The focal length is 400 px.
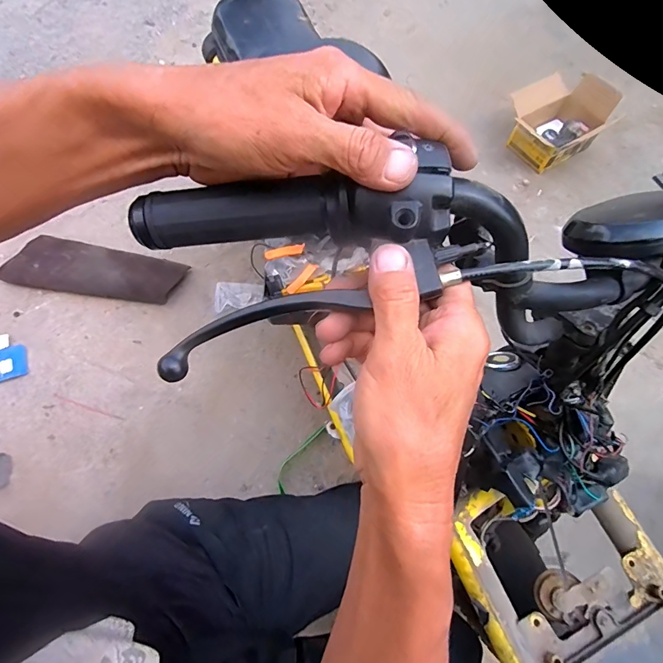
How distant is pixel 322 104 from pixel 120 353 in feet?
3.832

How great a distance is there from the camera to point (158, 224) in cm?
24.1

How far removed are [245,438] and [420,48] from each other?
6.006 feet

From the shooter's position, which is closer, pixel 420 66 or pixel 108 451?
pixel 108 451

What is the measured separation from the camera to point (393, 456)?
0.186 metres

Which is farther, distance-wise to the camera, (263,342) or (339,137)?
(263,342)

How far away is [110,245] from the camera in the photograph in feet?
4.478

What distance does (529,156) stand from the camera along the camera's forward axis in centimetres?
150.5

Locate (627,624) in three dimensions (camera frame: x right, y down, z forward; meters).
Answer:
(0.359, 0.356, 0.488)

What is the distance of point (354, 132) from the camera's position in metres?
0.194

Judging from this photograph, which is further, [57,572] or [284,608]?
[284,608]

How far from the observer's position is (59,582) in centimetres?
29.4

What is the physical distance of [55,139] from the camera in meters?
0.214

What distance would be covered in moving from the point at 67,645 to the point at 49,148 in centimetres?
29.2

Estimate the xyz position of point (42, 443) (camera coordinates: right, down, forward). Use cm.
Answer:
(-75.7, 29.3, 105.5)

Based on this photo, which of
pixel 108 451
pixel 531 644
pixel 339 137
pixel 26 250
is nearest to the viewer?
pixel 339 137

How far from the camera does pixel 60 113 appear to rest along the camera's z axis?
20.6 centimetres

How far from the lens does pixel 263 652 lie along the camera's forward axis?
46.8cm

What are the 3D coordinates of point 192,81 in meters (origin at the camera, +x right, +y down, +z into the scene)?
(-0.066, -0.118, 0.190)

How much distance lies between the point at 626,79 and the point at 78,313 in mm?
2218

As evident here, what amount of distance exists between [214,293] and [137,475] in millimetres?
566

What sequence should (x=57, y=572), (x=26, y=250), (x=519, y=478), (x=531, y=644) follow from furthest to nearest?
(x=26, y=250)
(x=531, y=644)
(x=519, y=478)
(x=57, y=572)

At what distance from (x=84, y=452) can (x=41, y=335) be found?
1.246 feet
